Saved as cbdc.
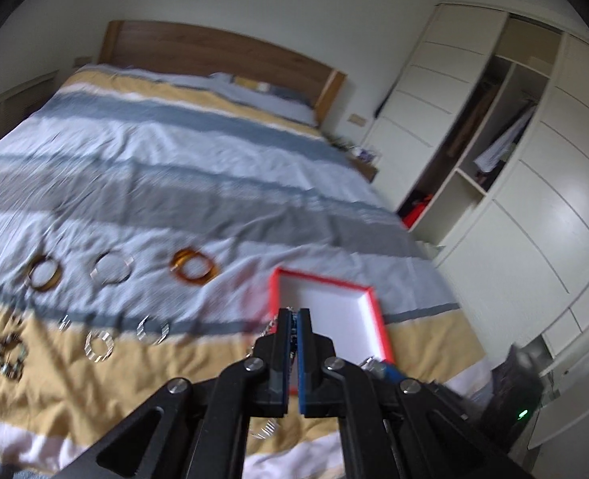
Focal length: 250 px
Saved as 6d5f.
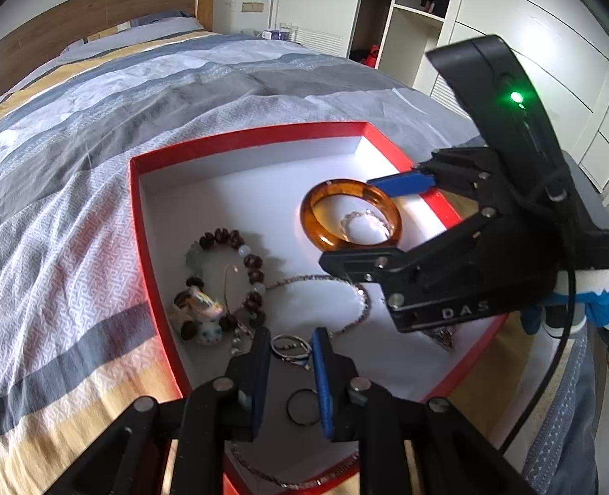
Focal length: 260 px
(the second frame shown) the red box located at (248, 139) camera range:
7 inches
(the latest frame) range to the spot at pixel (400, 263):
4 inches
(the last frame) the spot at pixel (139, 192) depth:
5 inches
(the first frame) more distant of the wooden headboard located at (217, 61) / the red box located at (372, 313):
the wooden headboard
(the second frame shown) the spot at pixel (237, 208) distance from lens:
7 inches
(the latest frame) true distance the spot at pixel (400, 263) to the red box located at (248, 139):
5 inches
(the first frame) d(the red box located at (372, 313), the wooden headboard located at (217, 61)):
69 inches
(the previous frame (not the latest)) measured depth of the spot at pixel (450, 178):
54 inches
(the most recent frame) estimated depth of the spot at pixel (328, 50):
49 inches
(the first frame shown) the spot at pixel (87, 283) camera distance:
10 inches
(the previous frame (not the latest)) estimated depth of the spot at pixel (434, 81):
54 inches
